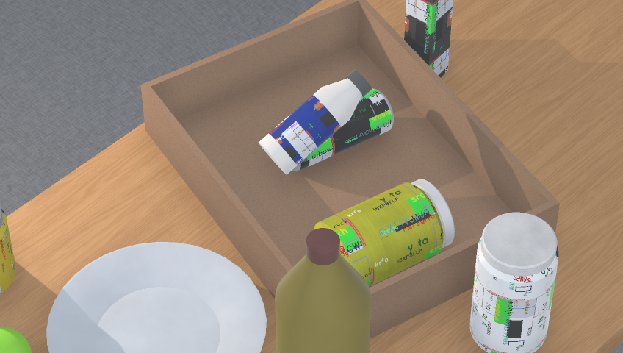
Of the point at <367, 221> and the point at <75, 29>, the one sitting further away is the point at <75, 29>.
The z-distance from the camera to the jar near <513, 284> is 175 centimeters.
The bottle near <314, 121> has a depth from the camera of 194 centimeters.
The point at <153, 109> is at a depth of 202 centimeters.
